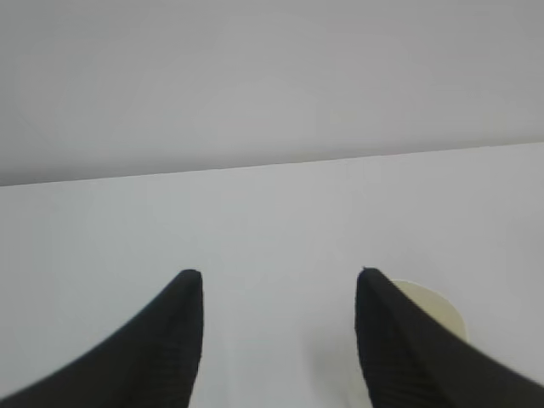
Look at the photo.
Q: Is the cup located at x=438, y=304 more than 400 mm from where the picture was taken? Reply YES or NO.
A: NO
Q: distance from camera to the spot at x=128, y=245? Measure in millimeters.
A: 439 mm
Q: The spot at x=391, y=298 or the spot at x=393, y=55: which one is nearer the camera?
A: The spot at x=391, y=298
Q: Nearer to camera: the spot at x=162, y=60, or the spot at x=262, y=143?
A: The spot at x=162, y=60
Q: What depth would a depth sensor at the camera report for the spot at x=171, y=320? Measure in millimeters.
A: 88 mm
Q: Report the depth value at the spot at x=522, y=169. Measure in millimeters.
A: 598 mm
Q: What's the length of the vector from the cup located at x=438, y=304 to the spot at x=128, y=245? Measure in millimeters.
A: 306 mm
